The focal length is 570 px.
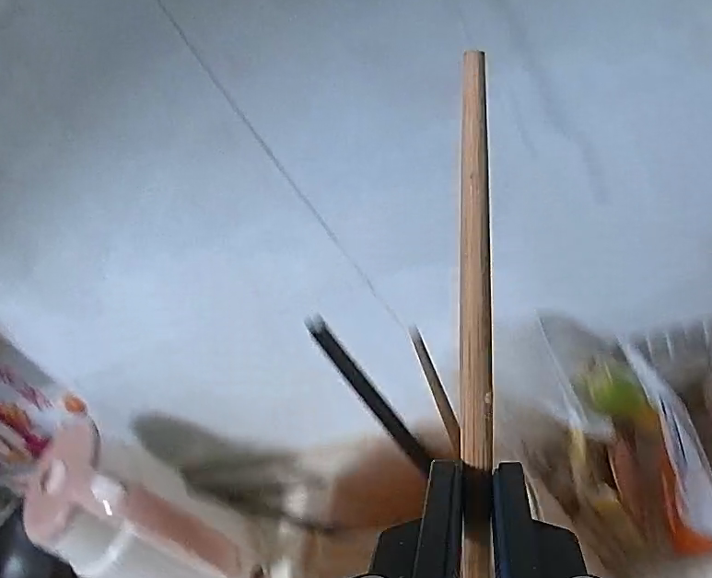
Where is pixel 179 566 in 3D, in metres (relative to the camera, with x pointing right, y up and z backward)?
(-0.163, -0.231, -0.439)

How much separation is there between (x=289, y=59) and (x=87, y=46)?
0.13 m

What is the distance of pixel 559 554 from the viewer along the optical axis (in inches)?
3.18

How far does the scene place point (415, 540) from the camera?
0.300 ft

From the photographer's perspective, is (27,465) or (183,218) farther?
(27,465)

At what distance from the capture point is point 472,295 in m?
0.13

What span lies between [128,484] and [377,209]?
0.999 feet

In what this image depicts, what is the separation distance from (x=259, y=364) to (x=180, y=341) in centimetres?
7.4

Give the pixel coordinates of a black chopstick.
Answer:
(368, 388)

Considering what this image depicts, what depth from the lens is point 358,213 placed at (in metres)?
0.36

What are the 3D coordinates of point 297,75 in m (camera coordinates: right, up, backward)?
(-0.035, 0.116, -0.300)

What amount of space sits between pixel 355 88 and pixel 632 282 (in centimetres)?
22.5

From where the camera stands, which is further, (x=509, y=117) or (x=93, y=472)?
(x=93, y=472)

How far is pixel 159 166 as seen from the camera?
356mm

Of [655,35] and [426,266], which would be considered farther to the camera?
[426,266]

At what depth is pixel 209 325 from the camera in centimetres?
46.2

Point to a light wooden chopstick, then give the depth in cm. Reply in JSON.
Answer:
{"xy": [474, 260], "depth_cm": 13.3}

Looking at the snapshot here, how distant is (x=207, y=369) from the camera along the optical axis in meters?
0.51

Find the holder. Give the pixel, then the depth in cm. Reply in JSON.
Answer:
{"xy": [368, 490], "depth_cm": 31.1}

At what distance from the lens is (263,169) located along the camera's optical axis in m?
0.35
